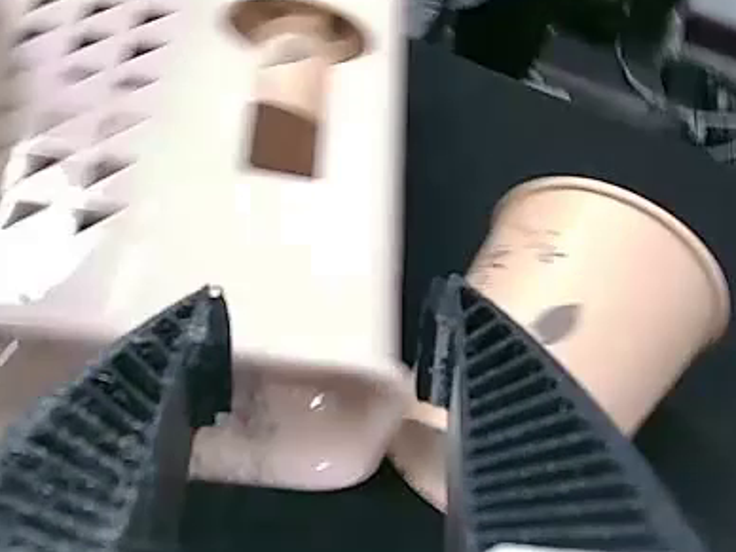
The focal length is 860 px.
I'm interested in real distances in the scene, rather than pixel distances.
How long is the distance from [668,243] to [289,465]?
0.402ft

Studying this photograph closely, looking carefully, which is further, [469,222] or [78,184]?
[469,222]

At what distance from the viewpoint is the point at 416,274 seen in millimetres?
319

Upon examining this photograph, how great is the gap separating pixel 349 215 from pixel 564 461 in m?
0.143

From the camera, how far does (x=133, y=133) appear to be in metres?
0.235

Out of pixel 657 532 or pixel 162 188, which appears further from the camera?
pixel 162 188

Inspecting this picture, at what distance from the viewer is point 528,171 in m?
0.369

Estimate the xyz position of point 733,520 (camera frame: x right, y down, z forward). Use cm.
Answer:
(11.3, 7.6, 28.7)

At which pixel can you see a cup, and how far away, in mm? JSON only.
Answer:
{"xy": [596, 293], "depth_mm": 240}

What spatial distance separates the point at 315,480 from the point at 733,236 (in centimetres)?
21.4

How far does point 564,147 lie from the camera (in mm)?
382

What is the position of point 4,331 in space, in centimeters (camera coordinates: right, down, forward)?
(-8.3, 1.3, 19.3)

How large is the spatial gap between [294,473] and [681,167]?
0.235 metres

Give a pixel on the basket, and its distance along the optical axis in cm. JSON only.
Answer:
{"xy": [143, 139], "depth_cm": 23.5}

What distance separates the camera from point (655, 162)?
15.25 inches

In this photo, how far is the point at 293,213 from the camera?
0.756ft

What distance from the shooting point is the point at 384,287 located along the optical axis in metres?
0.224

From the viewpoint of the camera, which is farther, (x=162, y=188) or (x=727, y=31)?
(x=727, y=31)

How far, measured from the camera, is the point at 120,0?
0.882ft
